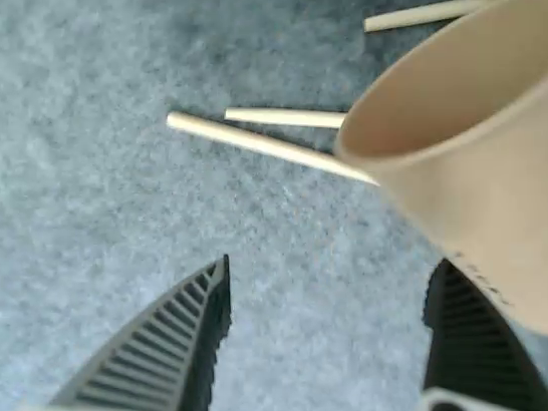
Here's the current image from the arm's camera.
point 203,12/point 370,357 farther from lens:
point 370,357
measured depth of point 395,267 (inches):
7.7
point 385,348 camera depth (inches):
8.3
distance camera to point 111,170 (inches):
7.4
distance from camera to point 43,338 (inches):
8.8
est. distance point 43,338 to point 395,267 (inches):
6.8
